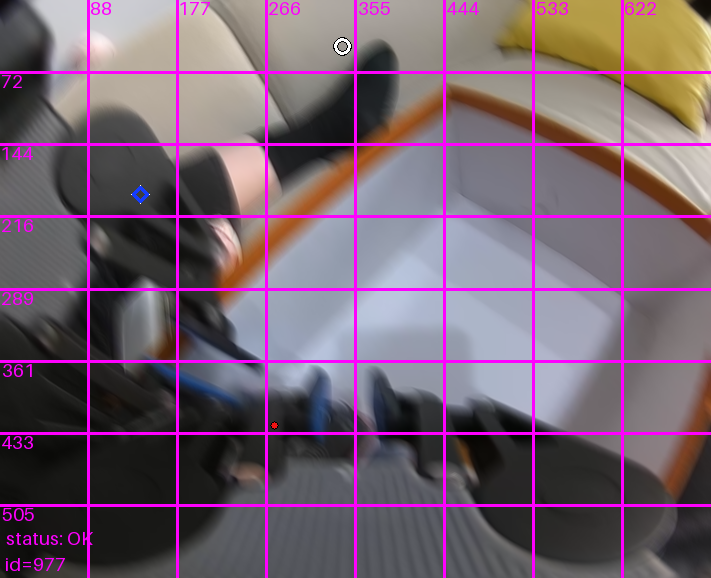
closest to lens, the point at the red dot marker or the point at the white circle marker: The point at the red dot marker.
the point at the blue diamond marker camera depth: 0.094 m.
